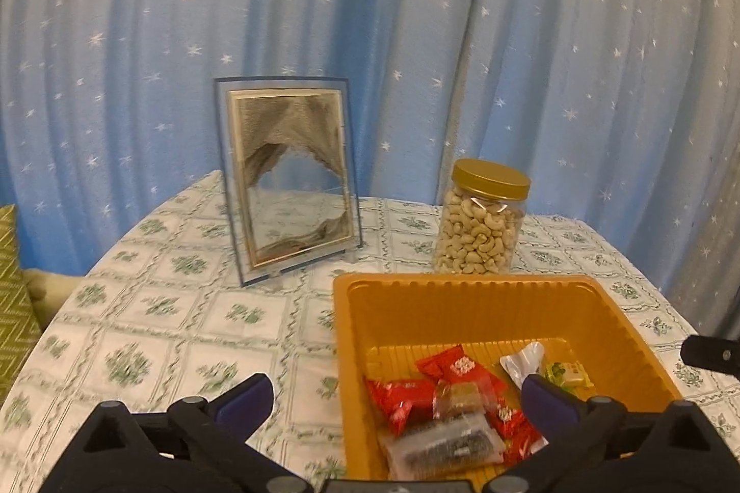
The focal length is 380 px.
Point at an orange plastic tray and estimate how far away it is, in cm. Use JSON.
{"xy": [479, 315], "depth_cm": 35.3}
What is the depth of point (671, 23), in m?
0.54
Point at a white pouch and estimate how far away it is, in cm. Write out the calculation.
Pixel: (525, 363)
Opposite edges: (508, 375), (544, 348)
Size in the image = √((544 - 508)² + (375 - 348)²) = 45 px
Real size ≈ 4.0 cm
Distance = focal length × real size / size in the image = 380 × 4.0 / 45 = 33.8 cm
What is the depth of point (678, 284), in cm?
103.7
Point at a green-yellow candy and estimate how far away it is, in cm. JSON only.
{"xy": [569, 373], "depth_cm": 32.7}
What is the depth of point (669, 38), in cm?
56.5
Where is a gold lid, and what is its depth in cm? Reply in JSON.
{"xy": [491, 179], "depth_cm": 39.2}
